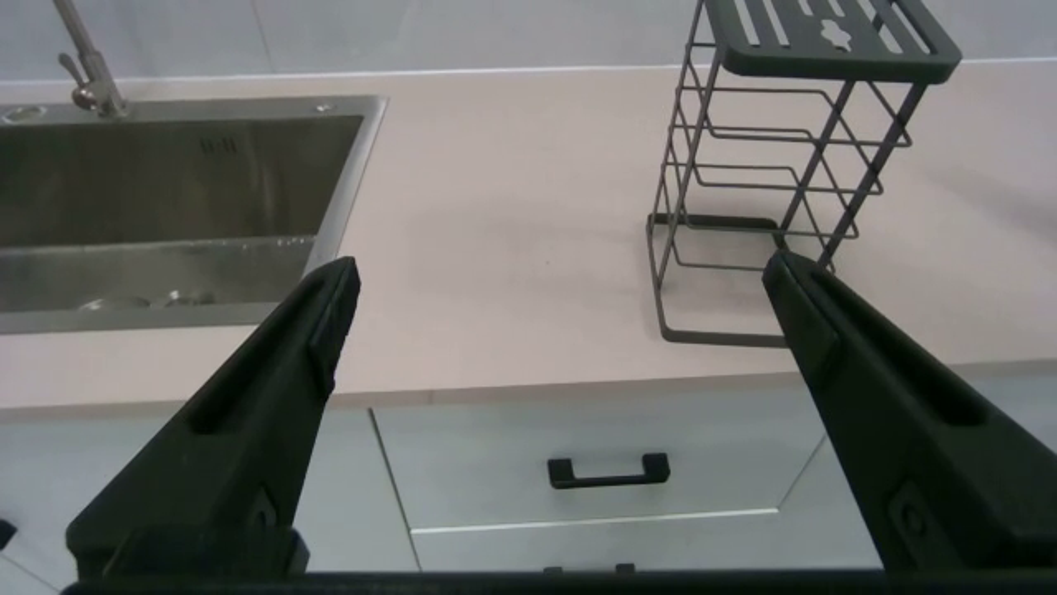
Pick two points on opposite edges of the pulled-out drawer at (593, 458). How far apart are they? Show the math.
Real span ~ 37.1 cm
Endpoints: (391, 469), (815, 446)
Span in pixels = sqrt((815 - 391)**2 + (469 - 446)**2) = 425 px
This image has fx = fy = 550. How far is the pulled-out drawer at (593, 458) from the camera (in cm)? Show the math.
Distance = focal length * real span / span in pixels = 550 * 37.1 / 425 = 48.0 cm
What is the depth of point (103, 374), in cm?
39.5
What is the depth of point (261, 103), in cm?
74.3
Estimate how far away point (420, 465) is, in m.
0.456
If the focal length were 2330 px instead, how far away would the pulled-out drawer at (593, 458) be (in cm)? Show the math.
Distance = focal length * real span / span in pixels = 2330 * 37.1 / 425 = 203.4 cm
